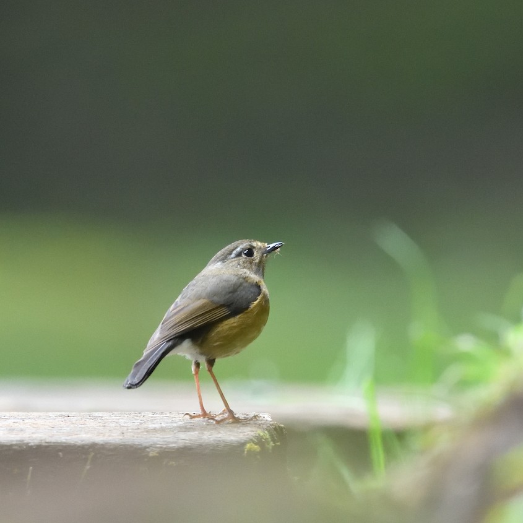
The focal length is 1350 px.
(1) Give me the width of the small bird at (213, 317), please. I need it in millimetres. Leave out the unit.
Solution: 49
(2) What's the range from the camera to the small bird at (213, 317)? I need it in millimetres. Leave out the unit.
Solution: 785
